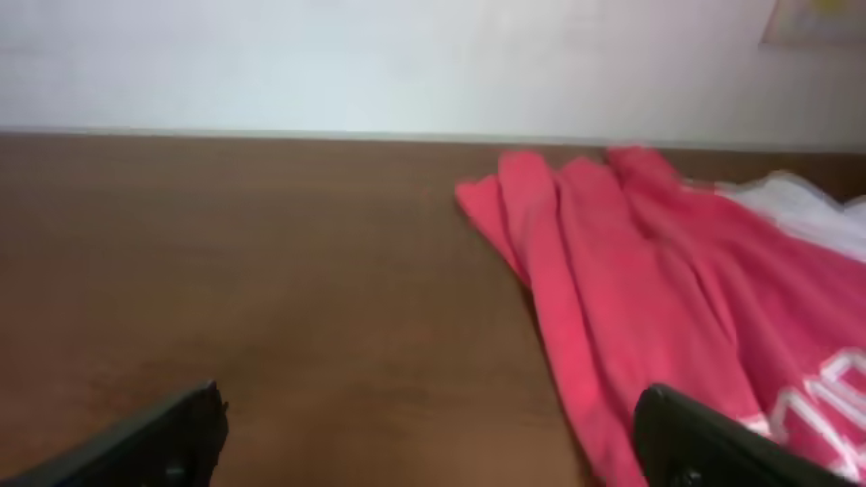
* **claw tip to the fabric at pixel (x=693, y=302) distance:** 304 mm
